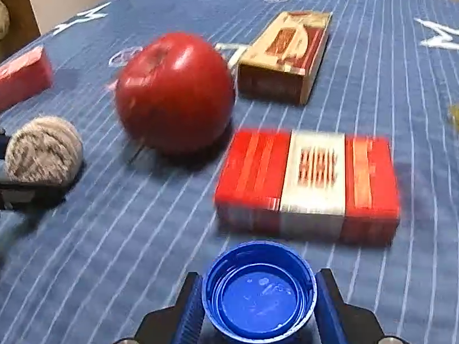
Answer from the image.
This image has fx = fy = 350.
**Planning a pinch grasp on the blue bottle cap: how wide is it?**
38 mm

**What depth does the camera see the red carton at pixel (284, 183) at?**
167 mm

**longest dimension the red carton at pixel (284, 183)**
88 mm

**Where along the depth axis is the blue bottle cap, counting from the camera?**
121 mm

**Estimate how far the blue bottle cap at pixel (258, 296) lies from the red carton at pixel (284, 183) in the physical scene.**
64 mm

